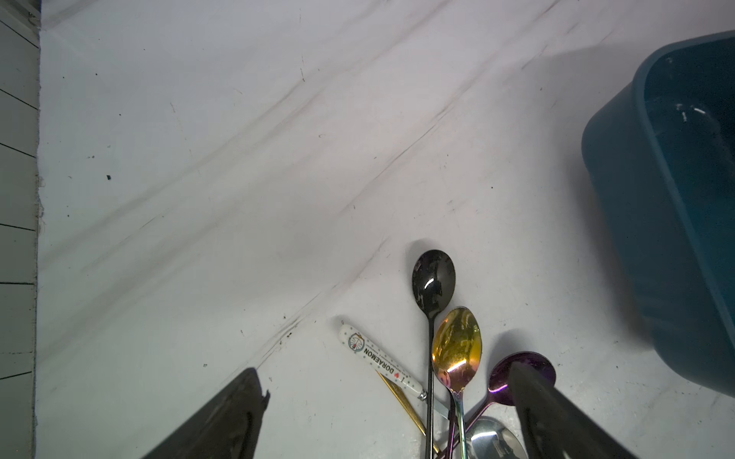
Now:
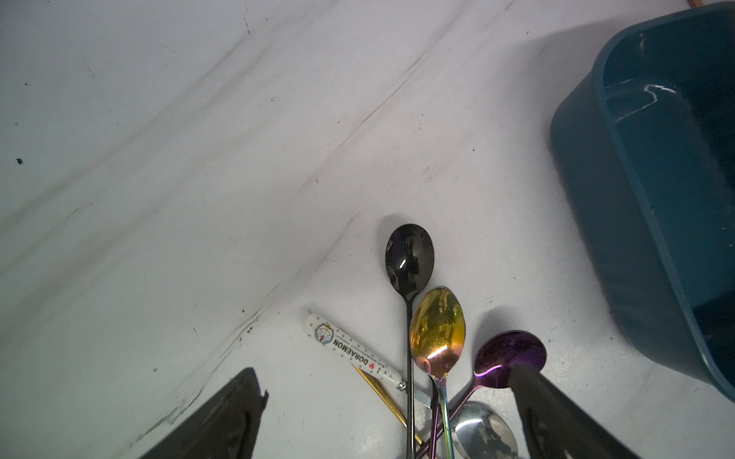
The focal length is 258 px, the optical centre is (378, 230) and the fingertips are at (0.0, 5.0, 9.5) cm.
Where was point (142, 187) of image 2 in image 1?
[206, 204]
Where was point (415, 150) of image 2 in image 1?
[441, 185]
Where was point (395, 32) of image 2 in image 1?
[426, 84]
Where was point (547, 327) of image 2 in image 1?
[556, 352]
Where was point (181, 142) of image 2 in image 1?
[241, 168]
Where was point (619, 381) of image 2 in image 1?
[625, 408]
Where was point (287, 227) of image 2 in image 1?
[327, 246]
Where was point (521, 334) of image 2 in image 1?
[533, 355]
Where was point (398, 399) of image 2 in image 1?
[418, 408]
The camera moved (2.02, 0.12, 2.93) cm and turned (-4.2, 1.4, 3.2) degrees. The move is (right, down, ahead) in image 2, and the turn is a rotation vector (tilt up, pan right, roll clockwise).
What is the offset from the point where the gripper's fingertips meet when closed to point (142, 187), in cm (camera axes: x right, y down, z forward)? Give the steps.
In image 1: (206, 204)
Lens distortion: small
With the camera's turn undone = (206, 204) rotated by (4.2, -1.4, -3.2) degrees = (193, 194)
Parallax in x = 193 − 142 = 51 px
Pixels from centre = 193 − 378 = -185 px
Depth = (focal length × move right − pixels from centre × move ahead) ÷ parallax = (258 × 2.02 − (-185) × 2.93) ÷ 51 = (521.16 − (-542.05)) ÷ 51 = 1063.21 ÷ 51 = 20.8 cm
Right of the camera ≈ -19.2 cm
Down from the camera ≈ -3.3 cm
Offset = (right, down, depth) − fingertips = (-19.2, -3.3, 20.8) − (0.0, 5.0, 9.5) = (-19.2, -8.3, 11.3) cm
Between the fingers? no
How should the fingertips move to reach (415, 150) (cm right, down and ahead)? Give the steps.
In image 1: (441, 185)
Lens distortion: small
With the camera's turn undone = (441, 185) rotated by (4.2, -1.4, -3.2) degrees = (432, 162)
Parallax in x = 432 − 415 = 17 px
Pixels from centre = 432 − 378 = 54 px
Depth = (focal length × move right − pixels from centre × move ahead) ÷ parallax = (258 × 2.02 − 54 × 2.93) ÷ 17 = (521.16 − 158.22) ÷ 17 = 362.94 ÷ 17 = 21.3 cm
Right of the camera ≈ 3.1 cm
Down from the camera ≈ -6.2 cm
Offset = (right, down, depth) − fingertips = (3.1, -6.2, 21.3) − (0.0, 5.0, 9.5) = (3.1, -11.2, 11.8) cm
Between the fingers? no
